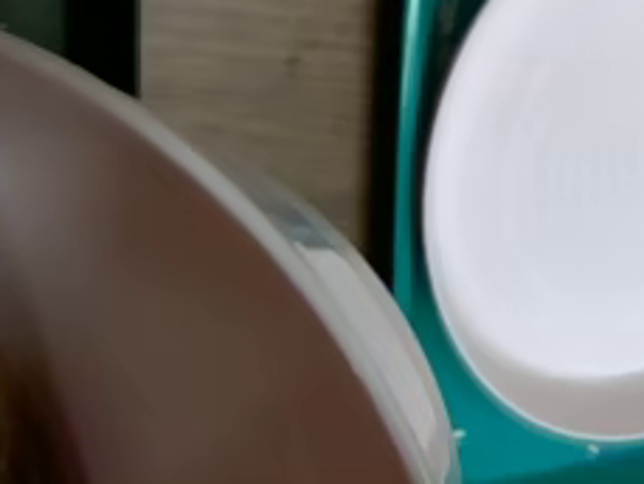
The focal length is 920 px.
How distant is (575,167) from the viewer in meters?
0.286

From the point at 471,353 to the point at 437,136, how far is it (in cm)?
6.9

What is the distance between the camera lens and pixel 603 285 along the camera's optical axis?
30.4 cm

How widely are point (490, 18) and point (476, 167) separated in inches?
1.81

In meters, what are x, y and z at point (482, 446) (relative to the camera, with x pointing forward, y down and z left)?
(0.309, 0.069, -0.055)

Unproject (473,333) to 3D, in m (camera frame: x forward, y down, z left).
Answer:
(0.284, 0.029, -0.048)

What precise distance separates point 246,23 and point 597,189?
12.6cm

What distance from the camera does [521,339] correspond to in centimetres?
29.6

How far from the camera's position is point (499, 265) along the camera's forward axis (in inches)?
11.24

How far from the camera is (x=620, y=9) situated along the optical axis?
0.274m

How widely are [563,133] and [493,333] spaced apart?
2.66 inches

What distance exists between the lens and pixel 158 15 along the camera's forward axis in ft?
0.783

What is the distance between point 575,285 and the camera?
0.984 feet

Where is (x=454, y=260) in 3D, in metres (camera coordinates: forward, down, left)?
(0.277, 0.006, -0.041)

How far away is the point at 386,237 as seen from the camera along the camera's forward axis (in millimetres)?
277

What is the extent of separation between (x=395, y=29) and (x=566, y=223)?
86 millimetres

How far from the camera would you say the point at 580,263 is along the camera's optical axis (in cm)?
29.8
